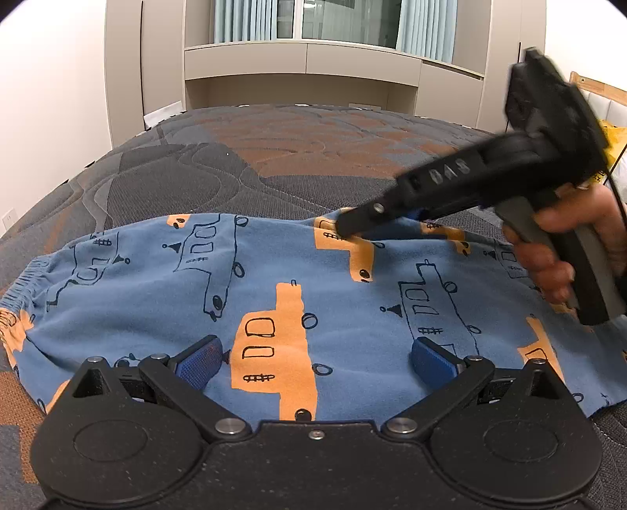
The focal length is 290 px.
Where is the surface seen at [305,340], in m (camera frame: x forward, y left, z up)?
(0.154, 0.007, -0.037)

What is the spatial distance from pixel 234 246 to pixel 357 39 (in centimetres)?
245.6

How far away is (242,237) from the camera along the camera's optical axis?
20.0cm

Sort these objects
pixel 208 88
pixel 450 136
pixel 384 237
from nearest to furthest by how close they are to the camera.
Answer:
pixel 384 237 < pixel 450 136 < pixel 208 88

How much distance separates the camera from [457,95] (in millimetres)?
1453

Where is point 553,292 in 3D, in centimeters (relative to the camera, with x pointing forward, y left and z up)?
(16.1, -16.8, -1.5)

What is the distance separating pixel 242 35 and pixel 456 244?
208.6cm

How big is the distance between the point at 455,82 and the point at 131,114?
6.496 feet

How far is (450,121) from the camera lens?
1.56 metres

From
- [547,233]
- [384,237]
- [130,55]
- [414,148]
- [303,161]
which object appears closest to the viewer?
[547,233]

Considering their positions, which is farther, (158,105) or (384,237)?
(158,105)

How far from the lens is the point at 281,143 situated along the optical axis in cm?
51.6

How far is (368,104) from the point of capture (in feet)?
6.16

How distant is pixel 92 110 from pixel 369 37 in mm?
2063

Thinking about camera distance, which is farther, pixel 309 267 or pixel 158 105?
pixel 158 105

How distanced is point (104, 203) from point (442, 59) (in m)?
2.35

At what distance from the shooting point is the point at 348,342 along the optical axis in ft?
0.51

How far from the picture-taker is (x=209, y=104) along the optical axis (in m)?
1.68

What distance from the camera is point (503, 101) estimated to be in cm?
145.8

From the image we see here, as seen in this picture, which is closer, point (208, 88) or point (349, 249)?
point (349, 249)

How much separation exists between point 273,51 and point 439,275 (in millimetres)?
1616

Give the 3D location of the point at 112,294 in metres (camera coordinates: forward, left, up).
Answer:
(0.140, 0.120, -0.013)

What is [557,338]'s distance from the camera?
159mm
